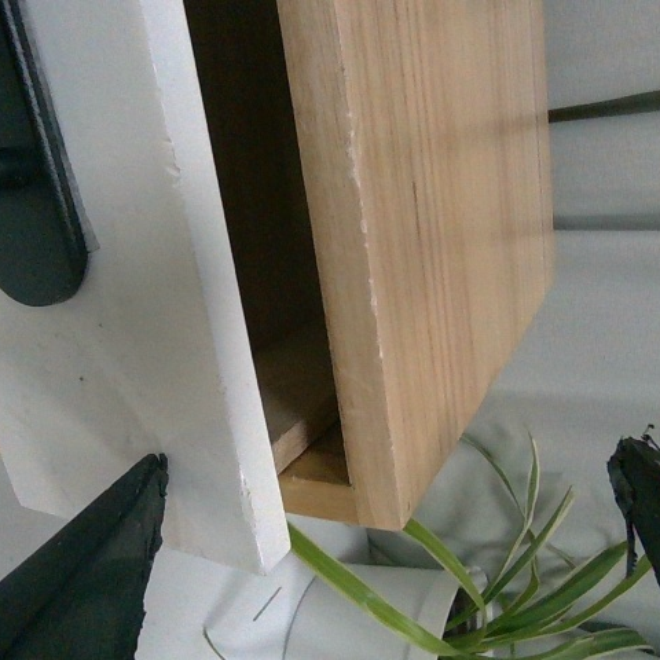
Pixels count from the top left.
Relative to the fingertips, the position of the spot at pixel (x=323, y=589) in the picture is lower.
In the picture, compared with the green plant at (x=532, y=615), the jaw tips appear higher.
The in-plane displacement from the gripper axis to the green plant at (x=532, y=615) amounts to 162 millimetres right and 348 millimetres down.
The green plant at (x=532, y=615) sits 430 millimetres from the gripper's fingertips.
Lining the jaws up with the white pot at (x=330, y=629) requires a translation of 3 millimetres left and 338 millimetres down.
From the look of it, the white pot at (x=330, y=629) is 422 millimetres from the camera.
